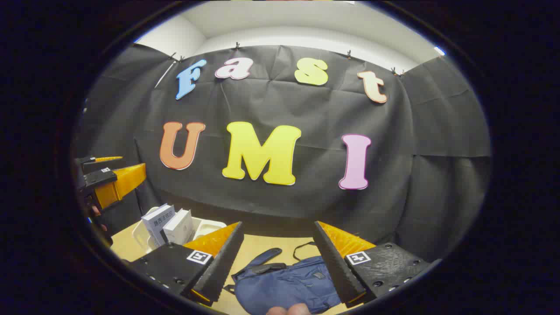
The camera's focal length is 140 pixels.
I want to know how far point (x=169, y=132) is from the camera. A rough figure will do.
64 cm.
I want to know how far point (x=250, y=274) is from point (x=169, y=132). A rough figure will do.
89 cm.
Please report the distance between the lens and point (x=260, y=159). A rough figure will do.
65 cm.
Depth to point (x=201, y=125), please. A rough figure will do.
66 cm.
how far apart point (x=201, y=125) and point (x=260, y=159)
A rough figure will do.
39 cm.
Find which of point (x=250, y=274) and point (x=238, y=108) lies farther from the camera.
Point (x=238, y=108).
